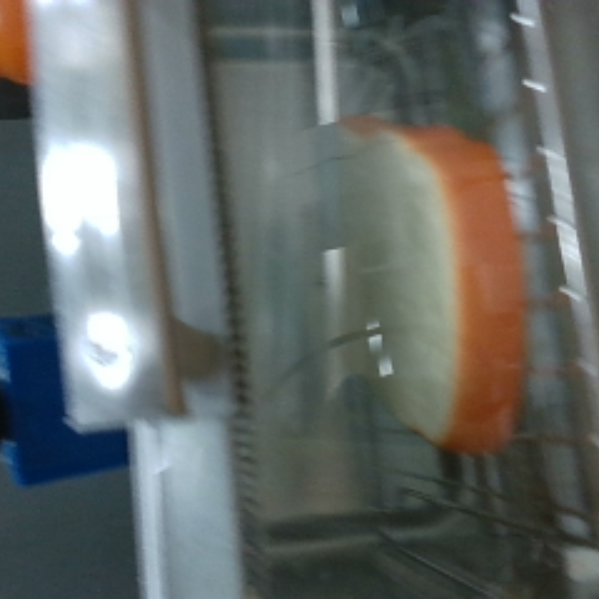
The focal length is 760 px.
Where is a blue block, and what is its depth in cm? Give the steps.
Location: (41, 450)
Edges: (48, 318), (68, 474)
Size in the image = √((68 − 48)² + (474 − 318)²) = 157 px
Physical size ≈ 5.5 cm
Distance from the camera = focal length × physical size / size in the image = 760 × 5.5 / 157 = 26.6 cm
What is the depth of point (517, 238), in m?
0.213
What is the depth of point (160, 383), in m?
0.141
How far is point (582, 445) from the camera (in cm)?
20.3
